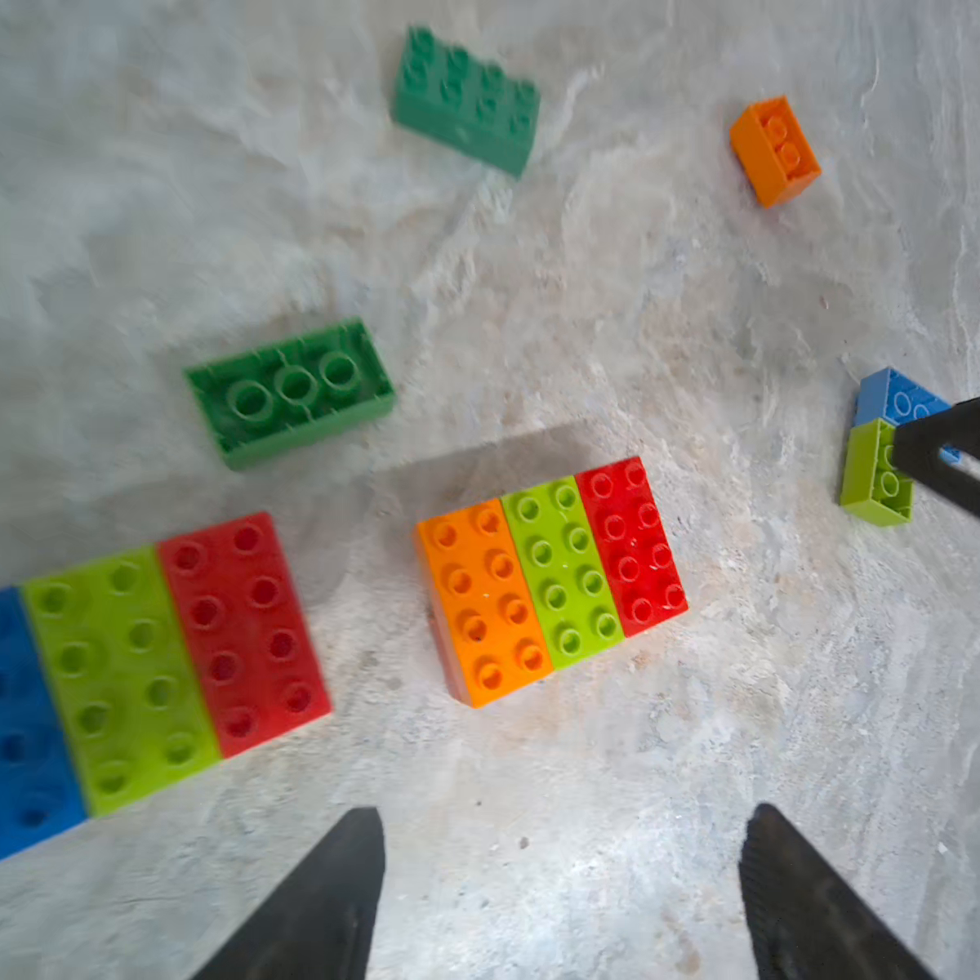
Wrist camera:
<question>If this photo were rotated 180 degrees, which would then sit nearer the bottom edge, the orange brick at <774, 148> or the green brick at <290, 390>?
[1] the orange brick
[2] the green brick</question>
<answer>1</answer>
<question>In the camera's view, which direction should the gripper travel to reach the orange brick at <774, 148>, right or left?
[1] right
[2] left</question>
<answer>1</answer>
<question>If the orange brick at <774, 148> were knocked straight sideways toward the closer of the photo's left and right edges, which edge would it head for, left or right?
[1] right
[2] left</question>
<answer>1</answer>
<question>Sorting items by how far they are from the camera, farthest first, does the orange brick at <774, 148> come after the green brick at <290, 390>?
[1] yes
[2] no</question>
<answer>2</answer>
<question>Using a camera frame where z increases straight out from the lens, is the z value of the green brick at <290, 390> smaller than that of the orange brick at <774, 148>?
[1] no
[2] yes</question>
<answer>2</answer>
